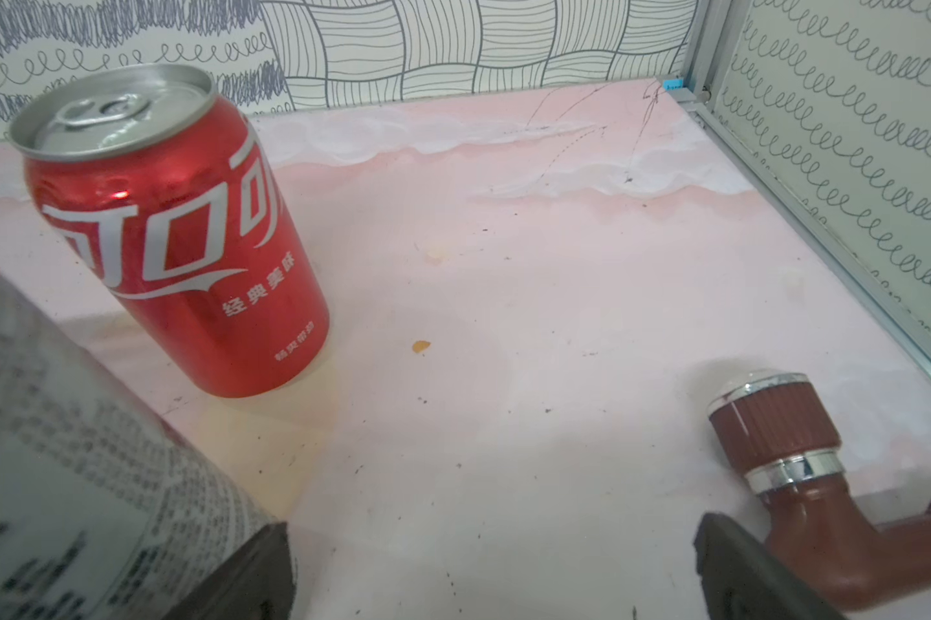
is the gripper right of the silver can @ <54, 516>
Yes
